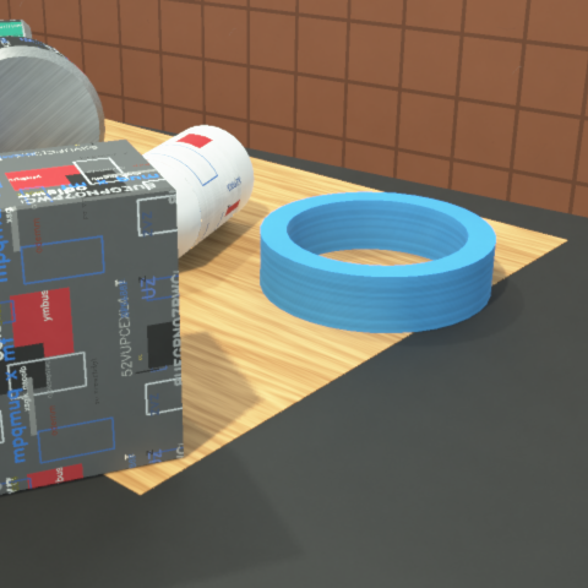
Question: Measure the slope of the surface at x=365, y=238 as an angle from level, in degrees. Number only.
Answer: 90

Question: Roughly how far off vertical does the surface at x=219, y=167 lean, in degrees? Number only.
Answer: 36

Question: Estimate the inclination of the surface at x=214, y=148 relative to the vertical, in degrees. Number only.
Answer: 57

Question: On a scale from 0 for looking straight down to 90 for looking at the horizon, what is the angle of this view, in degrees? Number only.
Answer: 65

